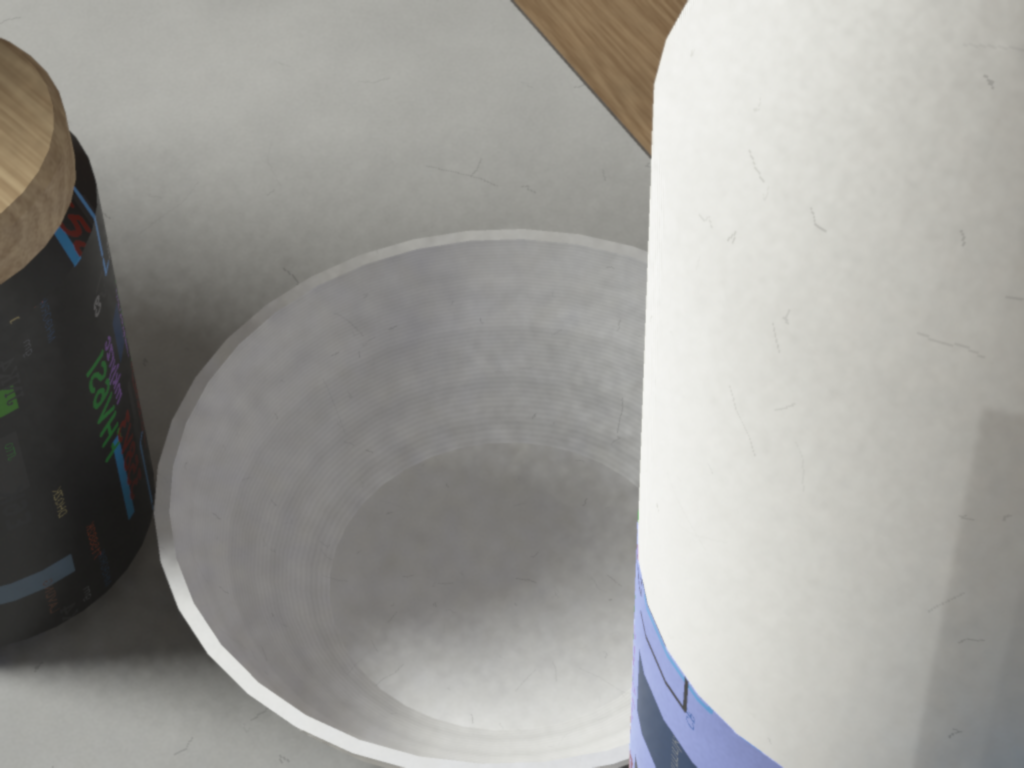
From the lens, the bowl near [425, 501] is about 20.9 inches away.
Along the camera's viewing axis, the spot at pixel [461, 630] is 20.1 inches out.
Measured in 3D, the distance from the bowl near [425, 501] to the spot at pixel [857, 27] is 11.7 inches.
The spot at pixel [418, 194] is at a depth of 23.6 inches.
